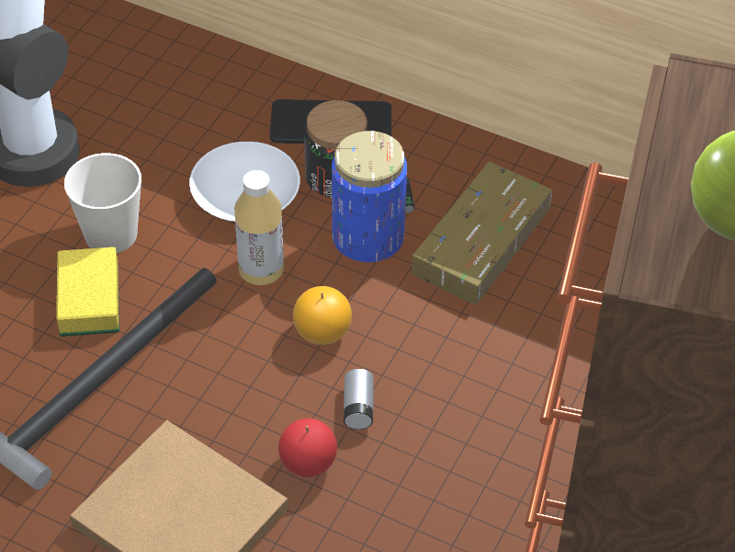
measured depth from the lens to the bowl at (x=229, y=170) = 7.2 ft.
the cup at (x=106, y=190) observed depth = 7.0 ft.
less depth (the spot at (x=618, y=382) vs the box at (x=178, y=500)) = The spot at (x=618, y=382).
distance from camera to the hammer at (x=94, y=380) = 6.5 ft.
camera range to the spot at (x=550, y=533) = 6.1 ft.
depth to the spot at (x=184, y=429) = 6.4 ft.
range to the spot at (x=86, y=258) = 6.8 ft.
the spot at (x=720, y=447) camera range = 4.4 ft.
